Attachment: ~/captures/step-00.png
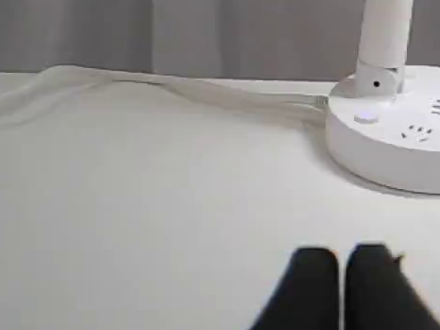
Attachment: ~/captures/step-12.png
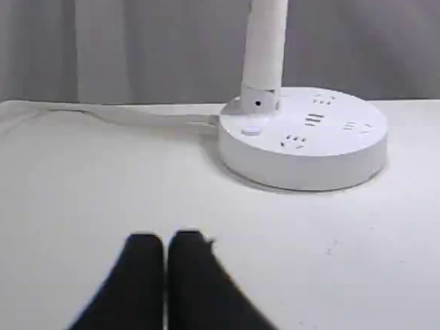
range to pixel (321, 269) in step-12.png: 47 cm
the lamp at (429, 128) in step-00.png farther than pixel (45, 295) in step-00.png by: 9 cm
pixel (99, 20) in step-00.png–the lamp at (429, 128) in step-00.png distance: 94 cm
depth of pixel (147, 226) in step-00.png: 52 cm
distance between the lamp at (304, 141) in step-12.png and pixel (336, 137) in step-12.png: 3 cm
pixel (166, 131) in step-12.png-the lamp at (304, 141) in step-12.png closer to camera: The lamp at (304, 141) in step-12.png
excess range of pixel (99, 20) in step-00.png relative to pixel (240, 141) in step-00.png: 80 cm
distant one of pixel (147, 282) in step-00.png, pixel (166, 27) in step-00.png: Pixel (166, 27) in step-00.png
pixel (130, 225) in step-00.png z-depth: 52 cm
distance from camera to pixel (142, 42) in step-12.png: 138 cm
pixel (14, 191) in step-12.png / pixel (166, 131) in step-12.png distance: 17 cm
